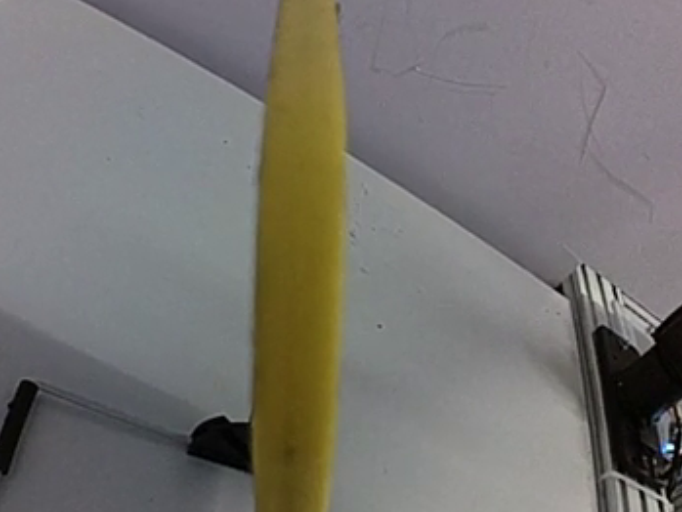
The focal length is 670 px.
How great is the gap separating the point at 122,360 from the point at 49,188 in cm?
14.7

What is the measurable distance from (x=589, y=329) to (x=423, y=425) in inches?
12.39

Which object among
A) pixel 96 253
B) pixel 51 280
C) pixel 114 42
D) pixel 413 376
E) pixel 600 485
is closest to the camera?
pixel 51 280

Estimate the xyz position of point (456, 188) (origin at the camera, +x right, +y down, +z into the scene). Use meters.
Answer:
(0.129, -0.075, 0.735)

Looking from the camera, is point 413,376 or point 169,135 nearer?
point 413,376

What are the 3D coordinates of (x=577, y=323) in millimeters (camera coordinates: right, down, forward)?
(268, 74, 720)

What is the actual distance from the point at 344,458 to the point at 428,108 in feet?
1.332

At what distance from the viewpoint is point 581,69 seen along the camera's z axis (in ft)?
2.115

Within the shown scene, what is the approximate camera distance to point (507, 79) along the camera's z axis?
662 millimetres

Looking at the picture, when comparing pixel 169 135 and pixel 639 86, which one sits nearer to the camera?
pixel 169 135

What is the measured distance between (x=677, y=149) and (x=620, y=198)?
88 mm

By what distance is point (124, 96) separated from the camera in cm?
55.8

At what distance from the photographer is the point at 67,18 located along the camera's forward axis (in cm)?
60.1

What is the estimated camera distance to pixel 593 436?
592mm

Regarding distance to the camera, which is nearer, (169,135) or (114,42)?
(169,135)

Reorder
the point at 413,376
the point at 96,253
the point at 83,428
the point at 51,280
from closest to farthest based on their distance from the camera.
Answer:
the point at 83,428
the point at 51,280
the point at 96,253
the point at 413,376

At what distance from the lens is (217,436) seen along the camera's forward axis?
0.362 metres

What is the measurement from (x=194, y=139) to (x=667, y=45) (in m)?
0.485

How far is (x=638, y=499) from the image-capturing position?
542mm

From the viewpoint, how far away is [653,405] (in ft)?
1.986

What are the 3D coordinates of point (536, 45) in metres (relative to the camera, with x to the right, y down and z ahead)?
(0.201, -0.214, 0.639)

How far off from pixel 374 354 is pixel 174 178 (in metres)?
0.210

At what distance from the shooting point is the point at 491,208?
2.440 ft
